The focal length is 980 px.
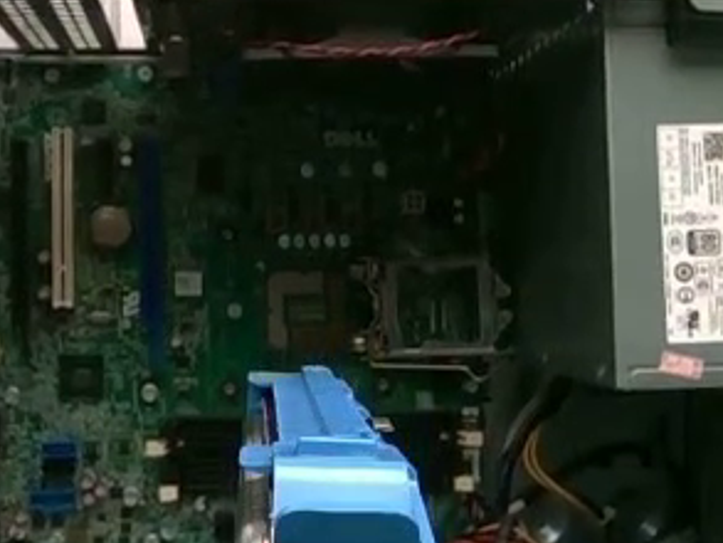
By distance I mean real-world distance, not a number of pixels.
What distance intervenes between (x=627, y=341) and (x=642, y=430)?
0.173m

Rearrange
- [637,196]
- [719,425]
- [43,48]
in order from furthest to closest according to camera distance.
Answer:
[719,425], [43,48], [637,196]

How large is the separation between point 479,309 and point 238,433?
129 millimetres

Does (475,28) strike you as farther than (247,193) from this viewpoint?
No

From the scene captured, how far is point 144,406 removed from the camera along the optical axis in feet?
1.527

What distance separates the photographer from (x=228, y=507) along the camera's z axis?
18.50 inches

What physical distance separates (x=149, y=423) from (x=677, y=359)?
0.243 metres

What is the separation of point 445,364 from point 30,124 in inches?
9.06

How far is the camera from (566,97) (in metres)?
0.390

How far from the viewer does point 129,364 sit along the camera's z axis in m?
0.465

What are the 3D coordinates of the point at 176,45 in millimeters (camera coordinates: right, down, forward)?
(-84, -103, 435)

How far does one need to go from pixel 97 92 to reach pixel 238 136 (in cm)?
7.2

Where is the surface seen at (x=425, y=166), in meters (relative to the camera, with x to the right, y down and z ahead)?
(0.030, -0.052, 0.483)

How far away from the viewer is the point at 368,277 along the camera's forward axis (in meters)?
0.478

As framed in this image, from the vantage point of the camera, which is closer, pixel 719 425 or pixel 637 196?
pixel 637 196

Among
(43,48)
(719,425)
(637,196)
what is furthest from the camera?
(719,425)

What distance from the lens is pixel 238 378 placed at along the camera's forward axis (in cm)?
47.1

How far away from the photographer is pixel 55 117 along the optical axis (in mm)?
458

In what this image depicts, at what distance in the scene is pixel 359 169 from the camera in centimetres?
47.9

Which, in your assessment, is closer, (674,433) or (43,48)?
(43,48)

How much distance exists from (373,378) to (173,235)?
4.70 inches

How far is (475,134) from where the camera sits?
486mm

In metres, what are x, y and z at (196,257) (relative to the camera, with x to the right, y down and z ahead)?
(-0.081, -0.007, 0.469)
